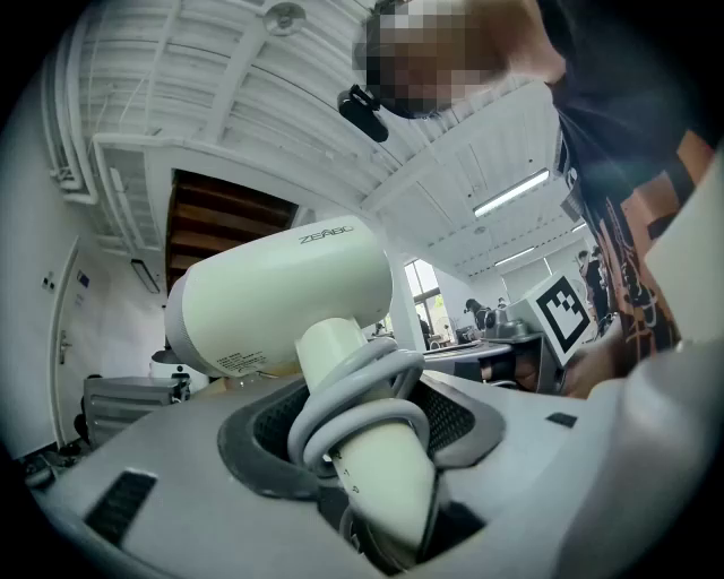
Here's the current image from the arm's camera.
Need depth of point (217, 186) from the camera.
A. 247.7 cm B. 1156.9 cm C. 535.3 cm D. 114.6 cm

D. 114.6 cm

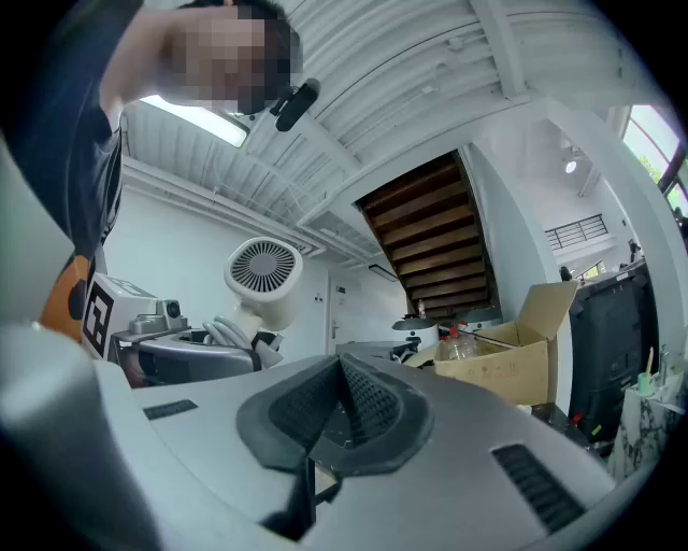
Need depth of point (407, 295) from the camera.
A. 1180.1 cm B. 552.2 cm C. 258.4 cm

C. 258.4 cm

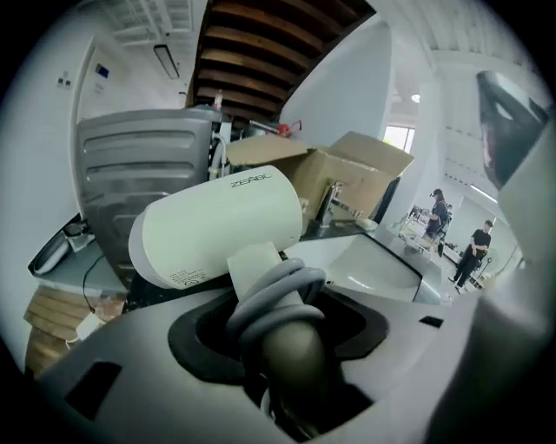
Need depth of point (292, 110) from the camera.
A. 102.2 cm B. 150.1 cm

B. 150.1 cm

